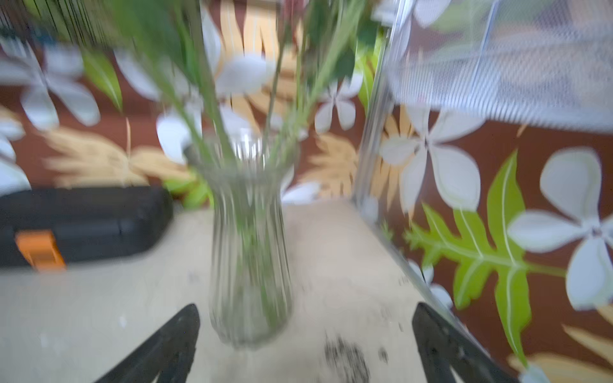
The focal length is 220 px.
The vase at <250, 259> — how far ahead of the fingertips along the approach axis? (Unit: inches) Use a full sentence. Measured along the approach axis, the fingertips are short of the vase at <250, 259> by 3.8 in.
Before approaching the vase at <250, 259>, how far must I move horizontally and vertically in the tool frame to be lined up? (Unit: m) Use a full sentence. The sideways and vertical offset from the gripper's axis to the vase at <250, 259> is 0.055 m left and 0.061 m down.
